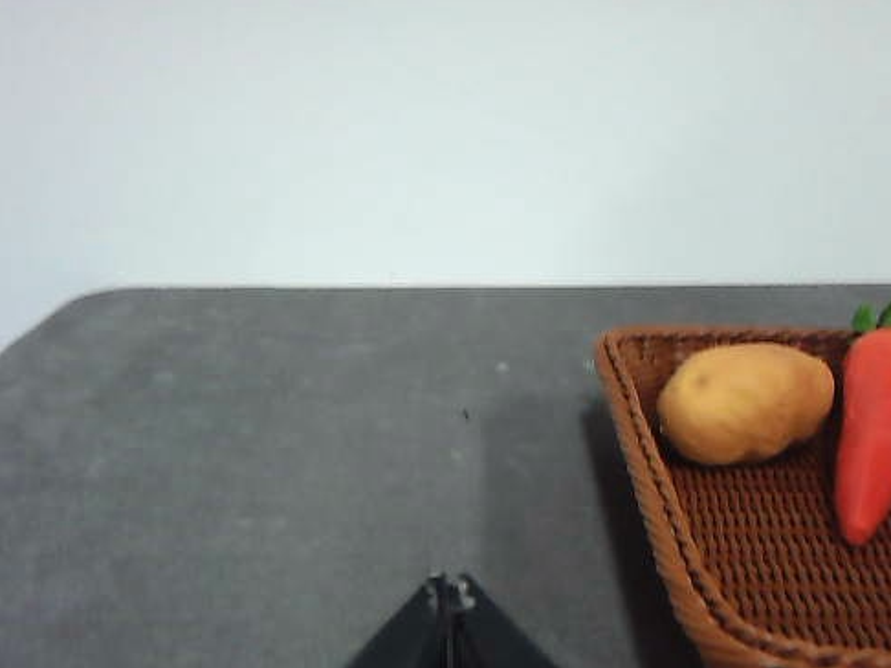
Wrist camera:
The physical width of the potato comes out to 62 mm.
The longest measurement of the potato is around 88 mm.
In this photo, of the wicker basket and the potato, the one closer to the camera is the wicker basket.
distance from the wicker basket at column 846, row 661 to the potato at column 736, row 404 is roughly 202 mm
